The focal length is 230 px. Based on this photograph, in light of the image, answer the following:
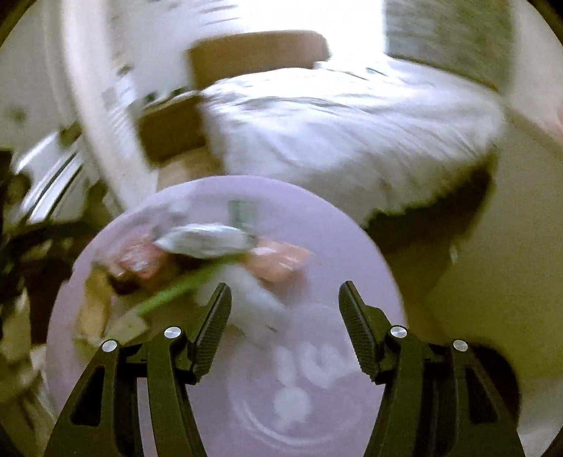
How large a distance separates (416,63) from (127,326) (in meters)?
2.20

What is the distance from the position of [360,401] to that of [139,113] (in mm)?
2299

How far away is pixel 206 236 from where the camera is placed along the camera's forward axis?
240 millimetres

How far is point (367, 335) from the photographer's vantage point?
0.08 metres

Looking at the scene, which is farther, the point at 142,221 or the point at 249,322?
the point at 142,221

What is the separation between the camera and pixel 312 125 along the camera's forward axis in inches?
27.82

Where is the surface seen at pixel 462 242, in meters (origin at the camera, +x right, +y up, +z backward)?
(0.514, -0.034, -0.489)

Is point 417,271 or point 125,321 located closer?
point 125,321

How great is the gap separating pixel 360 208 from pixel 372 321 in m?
0.56

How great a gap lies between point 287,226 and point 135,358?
0.28 meters

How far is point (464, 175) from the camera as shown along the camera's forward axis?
2.459 ft

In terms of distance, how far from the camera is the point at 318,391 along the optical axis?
175mm

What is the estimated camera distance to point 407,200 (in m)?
0.66

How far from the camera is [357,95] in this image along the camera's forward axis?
127.0 cm

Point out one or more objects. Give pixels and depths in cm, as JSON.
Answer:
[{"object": "trash", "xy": [204, 256], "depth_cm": 24.0}, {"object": "round lilac table", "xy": [336, 224], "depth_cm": 32.4}]

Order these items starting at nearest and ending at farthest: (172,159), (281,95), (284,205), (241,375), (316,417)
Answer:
(316,417) → (241,375) → (284,205) → (281,95) → (172,159)

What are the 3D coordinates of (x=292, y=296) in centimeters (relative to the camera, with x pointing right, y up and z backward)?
(1.3, -7.9, -25.5)

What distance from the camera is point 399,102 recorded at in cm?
110.1
